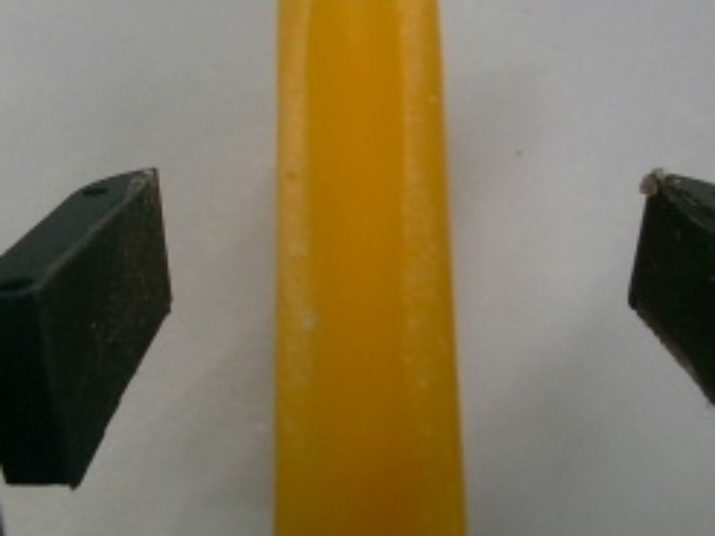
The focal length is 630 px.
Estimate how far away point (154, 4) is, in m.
0.183
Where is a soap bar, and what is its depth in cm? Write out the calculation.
Position in the image: (369, 407)
Edge pixels: (279, 270), (450, 270)
Apparent span = 450 - 279 = 171 px
Physical span ~ 2.8 cm
Depth = focal length * physical span / apparent span = 630 * 2.8 / 171 = 10.3 cm
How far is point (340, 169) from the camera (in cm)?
10.4
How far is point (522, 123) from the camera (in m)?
0.179
